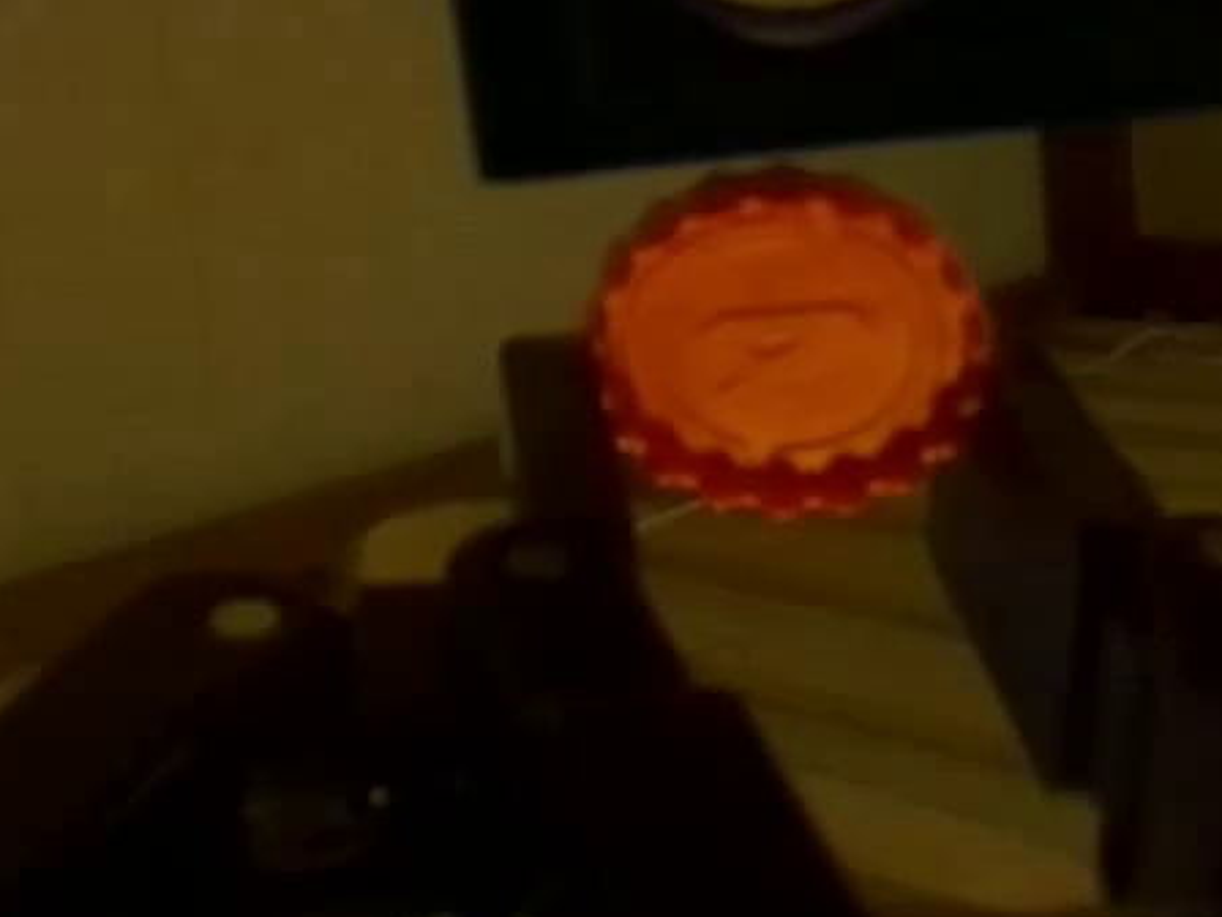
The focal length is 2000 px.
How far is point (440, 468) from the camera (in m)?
1.62
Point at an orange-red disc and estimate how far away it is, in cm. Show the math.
Pixel: (795, 331)
Opposite edges: (599, 364), (987, 319)
Apparent size = √((987 − 599)² + (364 − 319)²) = 391 px
Physical size ≈ 3.0 cm
Depth = focal length × physical size ÷ apparent size = 2000 × 3.0 ÷ 391 = 15.3 cm
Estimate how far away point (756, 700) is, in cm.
109.9
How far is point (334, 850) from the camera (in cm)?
11.9
